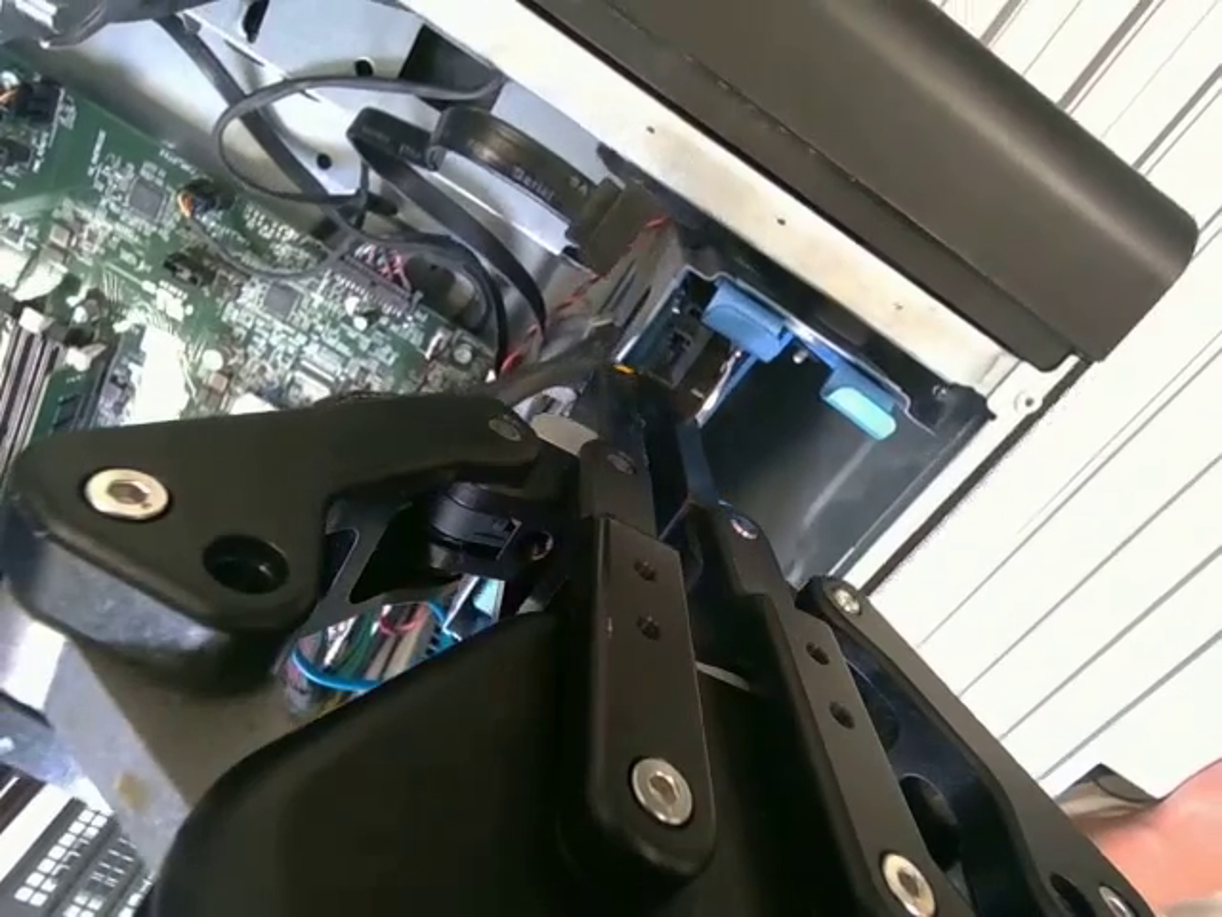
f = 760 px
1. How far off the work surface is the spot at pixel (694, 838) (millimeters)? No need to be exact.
approximately 262 millimetres
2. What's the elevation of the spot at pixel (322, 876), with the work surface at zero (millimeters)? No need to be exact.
approximately 270 millimetres
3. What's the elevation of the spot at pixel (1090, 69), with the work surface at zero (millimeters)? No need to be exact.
approximately 0 millimetres
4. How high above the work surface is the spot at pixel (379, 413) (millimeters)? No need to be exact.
approximately 213 millimetres
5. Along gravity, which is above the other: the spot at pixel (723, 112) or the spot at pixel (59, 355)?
the spot at pixel (723, 112)
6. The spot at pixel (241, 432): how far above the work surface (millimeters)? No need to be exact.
approximately 229 millimetres
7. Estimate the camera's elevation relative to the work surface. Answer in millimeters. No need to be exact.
approximately 305 millimetres
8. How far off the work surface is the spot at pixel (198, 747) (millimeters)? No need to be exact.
approximately 260 millimetres
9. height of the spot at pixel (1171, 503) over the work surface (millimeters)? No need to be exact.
approximately 0 millimetres
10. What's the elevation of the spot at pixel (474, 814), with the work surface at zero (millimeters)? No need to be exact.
approximately 261 millimetres
